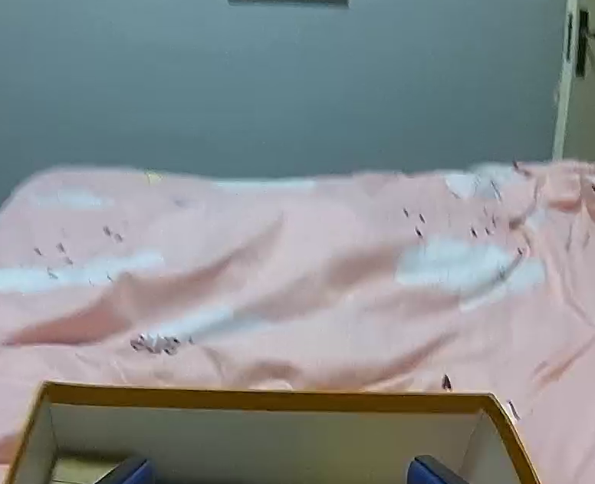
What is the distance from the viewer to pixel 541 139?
2.132 metres

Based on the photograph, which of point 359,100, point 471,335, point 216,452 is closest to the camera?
point 216,452

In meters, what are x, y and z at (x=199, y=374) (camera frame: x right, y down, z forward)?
(-0.090, 0.120, 0.510)

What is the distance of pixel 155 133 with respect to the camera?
195.6cm

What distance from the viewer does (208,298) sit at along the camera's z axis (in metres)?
0.632

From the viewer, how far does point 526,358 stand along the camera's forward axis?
1.868 ft

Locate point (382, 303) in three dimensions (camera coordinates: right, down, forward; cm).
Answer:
(9.4, 6.6, 62.4)

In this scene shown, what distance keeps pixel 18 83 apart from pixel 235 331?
1.645 m

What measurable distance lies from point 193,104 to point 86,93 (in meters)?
0.380

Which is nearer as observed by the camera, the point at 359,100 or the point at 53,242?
the point at 53,242

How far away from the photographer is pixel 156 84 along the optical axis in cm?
190.9

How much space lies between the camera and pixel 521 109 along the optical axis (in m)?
2.089

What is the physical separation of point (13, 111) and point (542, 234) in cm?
173.4

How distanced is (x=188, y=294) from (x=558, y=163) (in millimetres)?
979

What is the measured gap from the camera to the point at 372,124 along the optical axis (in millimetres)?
2077

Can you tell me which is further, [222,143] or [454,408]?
[222,143]

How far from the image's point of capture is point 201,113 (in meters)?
1.968

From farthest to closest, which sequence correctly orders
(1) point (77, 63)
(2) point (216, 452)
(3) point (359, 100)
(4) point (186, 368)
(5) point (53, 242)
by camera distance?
(3) point (359, 100) > (1) point (77, 63) > (5) point (53, 242) > (4) point (186, 368) > (2) point (216, 452)

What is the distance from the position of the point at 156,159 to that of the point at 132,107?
0.680ft

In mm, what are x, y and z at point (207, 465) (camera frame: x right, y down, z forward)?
(-61, 150, 364)

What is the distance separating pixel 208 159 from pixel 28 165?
2.152 feet

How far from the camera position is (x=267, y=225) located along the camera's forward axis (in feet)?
2.319

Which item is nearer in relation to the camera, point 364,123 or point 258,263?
point 258,263
